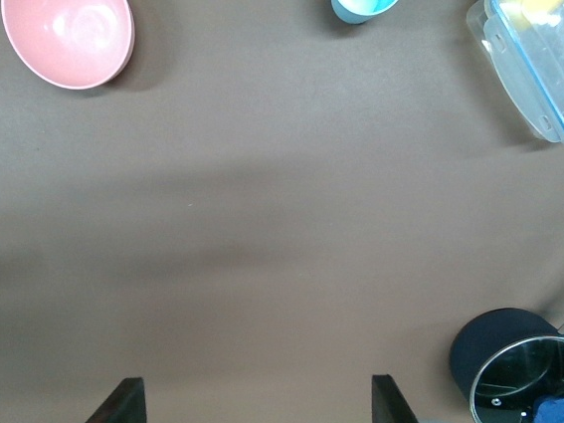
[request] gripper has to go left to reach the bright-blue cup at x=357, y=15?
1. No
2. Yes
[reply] 1. No
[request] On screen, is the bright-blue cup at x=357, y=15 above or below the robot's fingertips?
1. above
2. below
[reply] 1. above
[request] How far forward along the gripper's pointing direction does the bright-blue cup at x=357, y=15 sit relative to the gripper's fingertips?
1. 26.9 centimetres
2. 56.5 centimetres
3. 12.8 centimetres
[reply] 1. 26.9 centimetres
